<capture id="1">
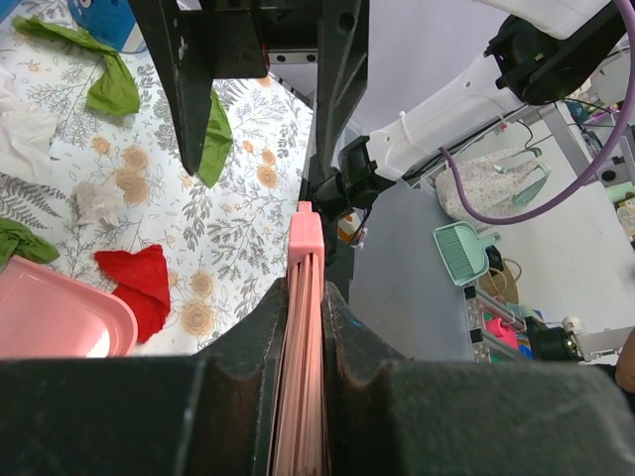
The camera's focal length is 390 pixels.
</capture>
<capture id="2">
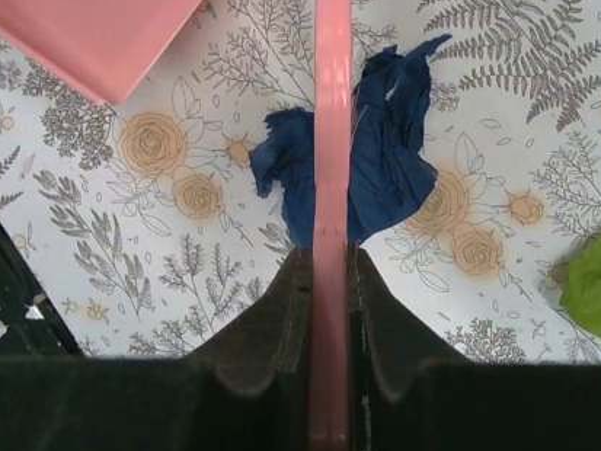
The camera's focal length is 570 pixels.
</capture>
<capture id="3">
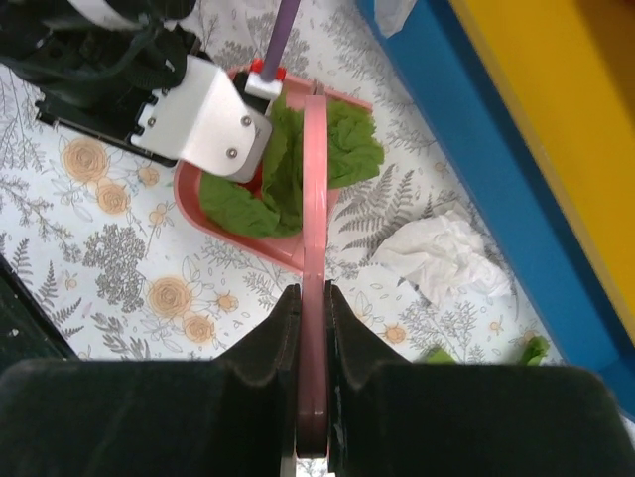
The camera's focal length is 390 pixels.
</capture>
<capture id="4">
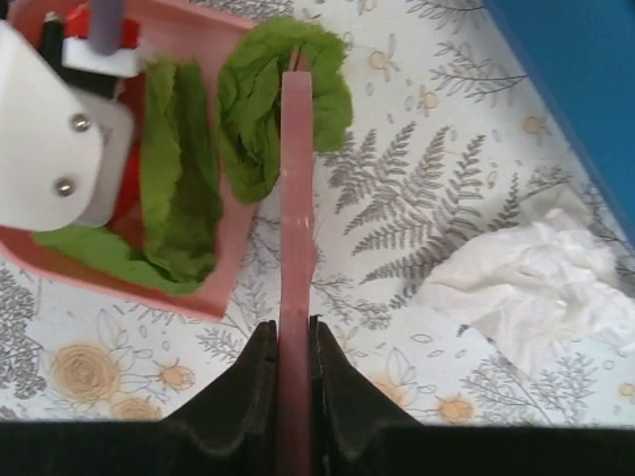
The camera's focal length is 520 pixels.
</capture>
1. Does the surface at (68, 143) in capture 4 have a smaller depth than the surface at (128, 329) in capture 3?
yes
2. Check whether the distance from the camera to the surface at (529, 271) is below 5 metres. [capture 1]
yes
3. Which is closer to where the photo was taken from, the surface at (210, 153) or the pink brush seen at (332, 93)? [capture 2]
the pink brush seen at (332, 93)
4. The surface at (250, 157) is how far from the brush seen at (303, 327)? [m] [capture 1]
around 0.534 metres
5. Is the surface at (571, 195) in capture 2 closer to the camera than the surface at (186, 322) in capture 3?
yes
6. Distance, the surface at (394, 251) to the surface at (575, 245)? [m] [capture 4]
around 0.091 metres
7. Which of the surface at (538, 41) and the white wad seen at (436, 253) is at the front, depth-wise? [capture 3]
the surface at (538, 41)
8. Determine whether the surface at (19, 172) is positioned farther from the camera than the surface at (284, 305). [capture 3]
yes
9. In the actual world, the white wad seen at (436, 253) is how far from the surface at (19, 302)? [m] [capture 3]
around 0.403 metres
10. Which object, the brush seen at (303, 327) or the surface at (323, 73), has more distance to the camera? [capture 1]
the surface at (323, 73)
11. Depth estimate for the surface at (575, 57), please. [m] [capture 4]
around 0.260 metres
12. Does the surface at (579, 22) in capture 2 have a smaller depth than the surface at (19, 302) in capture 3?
yes
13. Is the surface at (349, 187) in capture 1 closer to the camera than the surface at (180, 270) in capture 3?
no
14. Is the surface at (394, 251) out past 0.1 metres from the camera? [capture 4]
yes
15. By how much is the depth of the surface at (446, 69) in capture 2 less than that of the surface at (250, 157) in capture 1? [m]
0.275 metres
